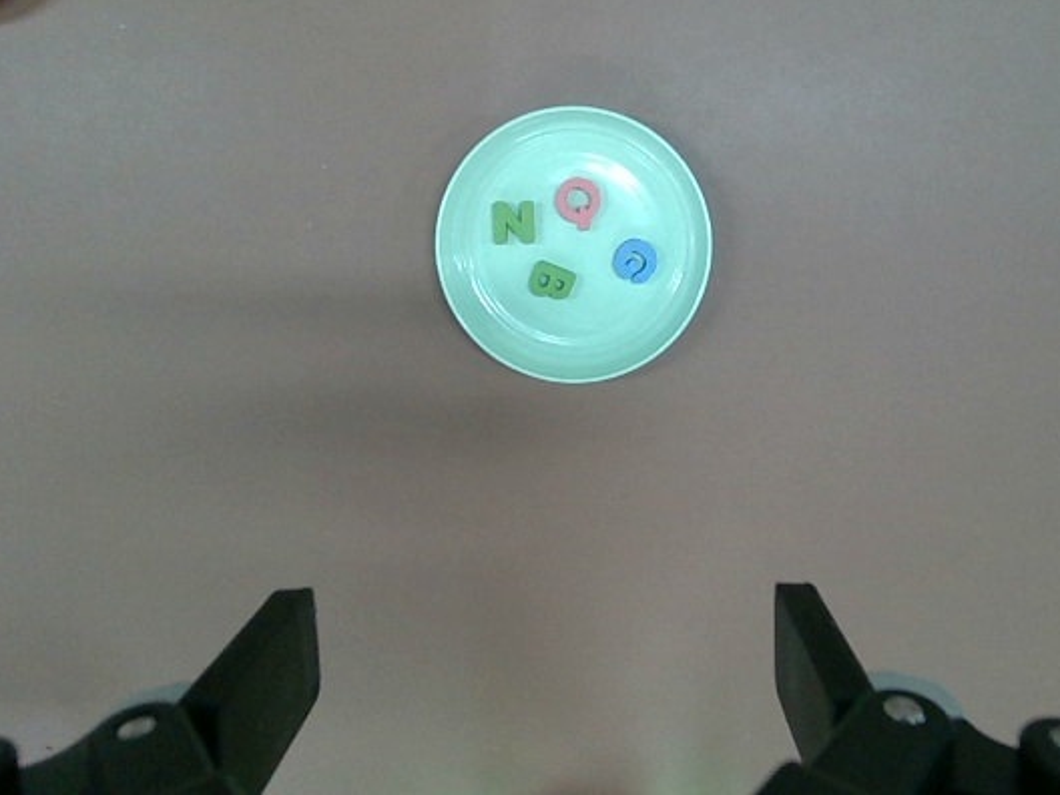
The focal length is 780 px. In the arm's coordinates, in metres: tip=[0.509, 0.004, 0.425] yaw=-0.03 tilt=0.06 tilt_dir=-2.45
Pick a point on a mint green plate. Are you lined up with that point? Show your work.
Mint green plate: pixel (577, 284)
Where the gripper would land: (602, 308)
Error right in the picture ≈ -0.019 m
Error up in the picture ≈ 0.018 m
Picture right, in the arm's axes = (cos(yaw), sin(yaw)) = (cos(-0.03), sin(-0.03)) = (1.000, -0.030)
Picture up, in the arm's axes = (-sin(yaw), cos(yaw)) = (0.030, 1.000)
Move = error right * picture right + error up * picture up = -0.019 * (1.000, -0.030) + 0.018 * (0.030, 1.000) = (-0.018, 0.019) m
New position = tip + move = (0.509, 0.004) + (-0.018, 0.019) = (0.491, 0.023) m
Length of the move = sqrt((-0.018)^2 + 0.019^2) = 0.026 m
Lined up (within 0.02 m)? 0.026 >= 0.02, so no
